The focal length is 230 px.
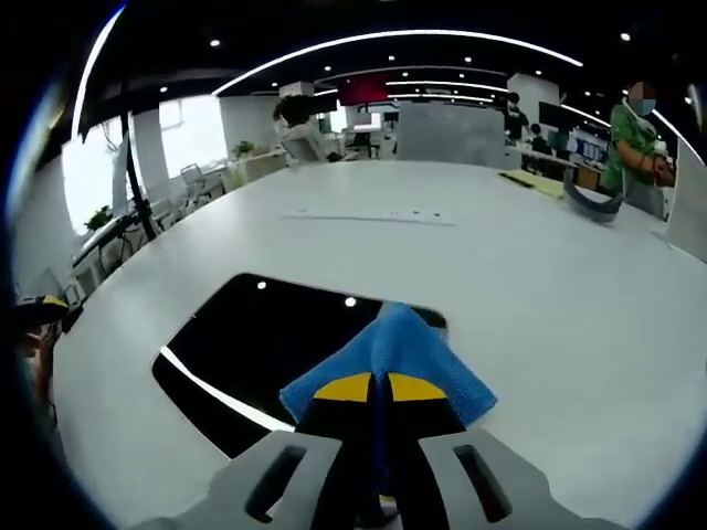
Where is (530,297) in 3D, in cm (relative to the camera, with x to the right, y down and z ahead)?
(15.6, 2.6, 18.0)

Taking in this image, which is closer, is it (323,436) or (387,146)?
(323,436)

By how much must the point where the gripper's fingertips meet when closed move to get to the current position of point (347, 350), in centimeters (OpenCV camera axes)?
(-2.2, -0.9, 0.2)

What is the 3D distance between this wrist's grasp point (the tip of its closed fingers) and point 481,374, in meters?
0.066

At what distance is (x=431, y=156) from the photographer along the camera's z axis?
82.1 cm

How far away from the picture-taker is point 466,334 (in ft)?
0.523

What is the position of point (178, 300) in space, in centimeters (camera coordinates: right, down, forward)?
(-23.2, 3.8, 22.0)

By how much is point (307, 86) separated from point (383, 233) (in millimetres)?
6520

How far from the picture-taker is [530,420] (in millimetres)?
93

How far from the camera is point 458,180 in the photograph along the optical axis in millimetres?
537

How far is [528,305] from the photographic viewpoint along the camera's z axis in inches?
6.77

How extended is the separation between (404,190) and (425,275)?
0.302 metres

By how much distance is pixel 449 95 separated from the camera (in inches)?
190.58

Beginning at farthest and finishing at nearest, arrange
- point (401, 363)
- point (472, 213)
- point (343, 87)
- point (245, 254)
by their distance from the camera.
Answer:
point (343, 87) → point (472, 213) → point (245, 254) → point (401, 363)

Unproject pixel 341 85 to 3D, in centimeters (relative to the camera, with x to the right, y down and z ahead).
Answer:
(-28.7, -227.4, 220.3)

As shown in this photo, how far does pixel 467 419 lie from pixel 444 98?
7188 mm

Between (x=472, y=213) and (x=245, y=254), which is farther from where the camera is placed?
(x=472, y=213)

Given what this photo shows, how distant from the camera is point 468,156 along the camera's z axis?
30.53 inches

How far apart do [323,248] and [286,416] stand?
0.205 metres

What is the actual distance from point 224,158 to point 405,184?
17.432 feet

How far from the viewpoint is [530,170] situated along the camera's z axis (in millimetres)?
2758

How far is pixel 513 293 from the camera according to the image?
187 millimetres

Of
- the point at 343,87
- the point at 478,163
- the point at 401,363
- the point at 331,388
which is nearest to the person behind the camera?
the point at 331,388

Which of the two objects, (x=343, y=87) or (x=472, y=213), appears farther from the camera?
(x=343, y=87)

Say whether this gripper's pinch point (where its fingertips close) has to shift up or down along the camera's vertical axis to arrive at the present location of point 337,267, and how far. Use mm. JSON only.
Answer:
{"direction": "up", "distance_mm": 58}

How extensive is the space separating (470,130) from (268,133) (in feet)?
19.433

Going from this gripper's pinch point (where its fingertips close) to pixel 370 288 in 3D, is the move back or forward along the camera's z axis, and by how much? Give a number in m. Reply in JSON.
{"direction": "forward", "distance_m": 0.087}
